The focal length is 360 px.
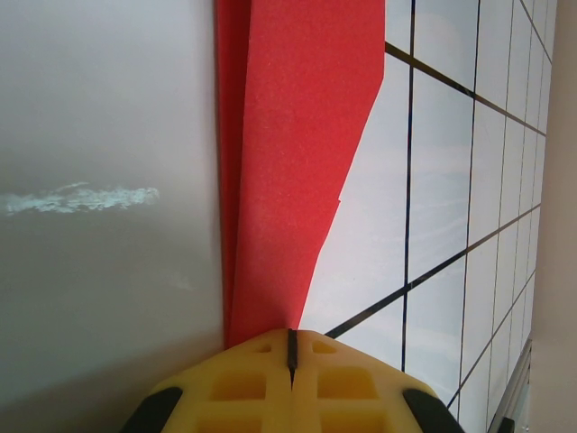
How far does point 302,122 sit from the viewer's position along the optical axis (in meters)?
0.096

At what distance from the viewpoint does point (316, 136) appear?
10.2cm

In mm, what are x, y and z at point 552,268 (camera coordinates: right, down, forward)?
(411, 77, 546)

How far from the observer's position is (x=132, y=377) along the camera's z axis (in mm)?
68

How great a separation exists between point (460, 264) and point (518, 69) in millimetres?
219

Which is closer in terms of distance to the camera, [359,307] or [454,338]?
[359,307]

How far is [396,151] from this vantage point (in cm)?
14.5

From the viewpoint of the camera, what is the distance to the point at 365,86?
12.2 cm

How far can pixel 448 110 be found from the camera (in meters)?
0.189

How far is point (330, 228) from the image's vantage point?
114 mm

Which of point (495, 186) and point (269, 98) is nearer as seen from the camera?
point (269, 98)

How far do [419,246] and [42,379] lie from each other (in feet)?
0.511

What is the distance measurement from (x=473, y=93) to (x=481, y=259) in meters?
0.123

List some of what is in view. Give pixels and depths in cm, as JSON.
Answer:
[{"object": "paper plane", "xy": [297, 135], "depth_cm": 9.5}]

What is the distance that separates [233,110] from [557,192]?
616mm

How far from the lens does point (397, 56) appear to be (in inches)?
5.51

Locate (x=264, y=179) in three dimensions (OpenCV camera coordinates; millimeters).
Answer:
(-5, -9, 88)
